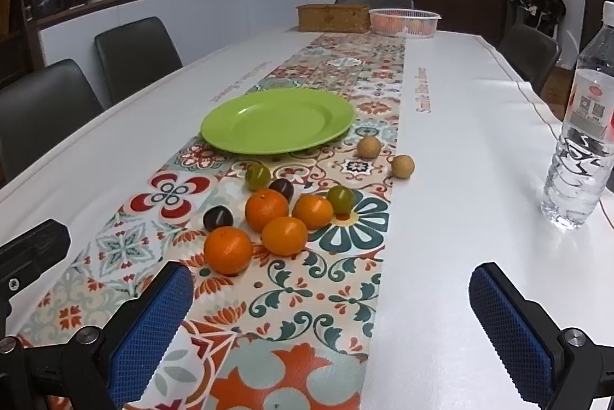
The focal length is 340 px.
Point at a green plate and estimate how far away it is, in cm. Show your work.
Pixel: (278, 120)
Edge pixels: (201, 133), (353, 109)
Span in the image = √((353 - 201)² + (133 - 109)²) = 154 px
Physical span ≈ 21.8 cm
Depth = focal length × physical span / span in the image = 340 × 21.8 / 154 = 48.1 cm
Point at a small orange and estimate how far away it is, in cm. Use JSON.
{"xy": [227, 244], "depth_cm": 24.7}
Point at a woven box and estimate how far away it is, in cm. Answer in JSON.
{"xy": [315, 17], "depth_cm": 115.6}
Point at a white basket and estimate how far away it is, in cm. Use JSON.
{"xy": [388, 22], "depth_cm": 106.7}
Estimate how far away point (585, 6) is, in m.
1.35
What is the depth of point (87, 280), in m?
0.24
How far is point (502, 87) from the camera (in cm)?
64.5
